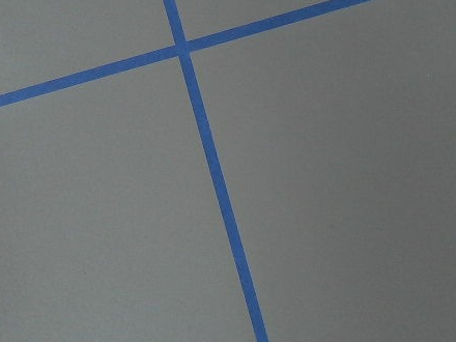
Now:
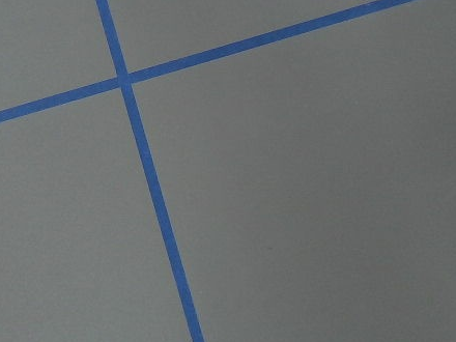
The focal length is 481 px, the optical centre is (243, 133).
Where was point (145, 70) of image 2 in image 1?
[204, 39]
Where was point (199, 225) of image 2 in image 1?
[258, 200]
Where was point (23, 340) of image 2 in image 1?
[80, 310]
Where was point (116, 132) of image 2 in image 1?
[174, 102]
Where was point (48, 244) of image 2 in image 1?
[105, 214]
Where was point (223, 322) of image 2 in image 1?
[281, 300]
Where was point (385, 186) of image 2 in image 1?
[455, 164]
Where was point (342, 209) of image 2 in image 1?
[409, 188]
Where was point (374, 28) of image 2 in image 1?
out of view
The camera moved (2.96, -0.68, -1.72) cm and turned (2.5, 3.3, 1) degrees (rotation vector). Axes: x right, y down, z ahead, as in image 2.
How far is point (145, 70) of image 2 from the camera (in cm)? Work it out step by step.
In image 1: (204, 39)
Lens distortion: small
With the camera's turn undone = (204, 39) rotated by (-2.5, -3.3, -1) degrees = (175, 61)
Shift in x = 175 - 145 = 30 px
Pixels from centre = 175 - 243 = -68 px
Depth = (focal length * move right - pixels from centre * move ahead) / shift = (481 * 2.96 - (-68) * (-1.72)) / 30 = (1423.76 - 116.96) / 30 = 1306.8 / 30 = 43.6 cm
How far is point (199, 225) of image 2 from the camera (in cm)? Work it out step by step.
In image 1: (258, 200)
Lens distortion: small
With the camera's turn undone = (258, 200) rotated by (-2.5, -3.3, -1) degrees = (232, 221)
Shift in x = 232 - 199 = 33 px
Pixels from centre = 232 - 243 = -11 px
Depth = (focal length * move right - pixels from centre * move ahead) / shift = (481 * 2.96 - (-11) * (-1.72)) / 33 = (1423.76 - 18.92) / 33 = 1404.84 / 33 = 42.6 cm
